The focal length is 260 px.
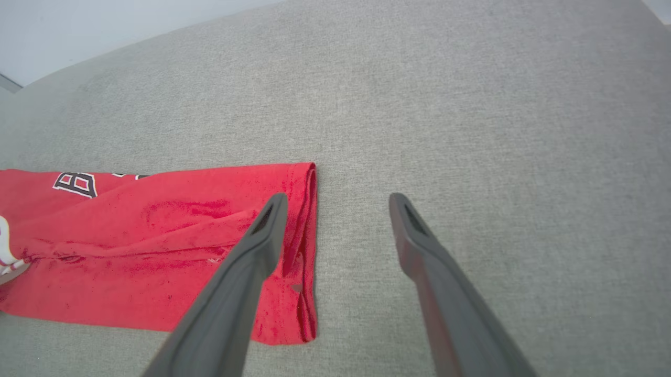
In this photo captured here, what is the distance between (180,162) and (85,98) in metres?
0.271

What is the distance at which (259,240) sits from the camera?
0.081 metres

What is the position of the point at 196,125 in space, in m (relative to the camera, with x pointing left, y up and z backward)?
(0.145, 0.063, -0.267)

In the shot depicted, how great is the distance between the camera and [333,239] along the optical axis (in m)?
0.190

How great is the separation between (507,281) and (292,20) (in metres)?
0.361

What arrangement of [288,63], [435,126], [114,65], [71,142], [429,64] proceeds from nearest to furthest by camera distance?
[435,126], [429,64], [288,63], [71,142], [114,65]

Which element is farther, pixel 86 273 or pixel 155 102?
pixel 155 102

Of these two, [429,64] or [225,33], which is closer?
[429,64]

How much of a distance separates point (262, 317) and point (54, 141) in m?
0.401

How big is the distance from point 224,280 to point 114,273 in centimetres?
22.8

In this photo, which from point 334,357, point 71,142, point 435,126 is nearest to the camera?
point 334,357

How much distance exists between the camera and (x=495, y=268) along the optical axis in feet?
0.534

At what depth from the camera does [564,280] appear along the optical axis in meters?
0.152

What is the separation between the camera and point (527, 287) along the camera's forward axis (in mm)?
155

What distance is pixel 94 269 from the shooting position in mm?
223

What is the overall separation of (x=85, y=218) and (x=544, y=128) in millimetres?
408

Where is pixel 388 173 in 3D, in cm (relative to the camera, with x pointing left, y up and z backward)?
(-4.2, 1.0, -19.9)

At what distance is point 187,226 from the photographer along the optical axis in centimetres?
19.1

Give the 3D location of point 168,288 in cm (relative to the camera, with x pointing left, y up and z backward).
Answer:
(13.3, -8.2, -20.1)

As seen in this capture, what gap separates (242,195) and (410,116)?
151mm

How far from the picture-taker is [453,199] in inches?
7.19

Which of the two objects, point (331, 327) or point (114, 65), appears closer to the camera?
point (331, 327)

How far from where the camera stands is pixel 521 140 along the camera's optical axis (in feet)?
0.621
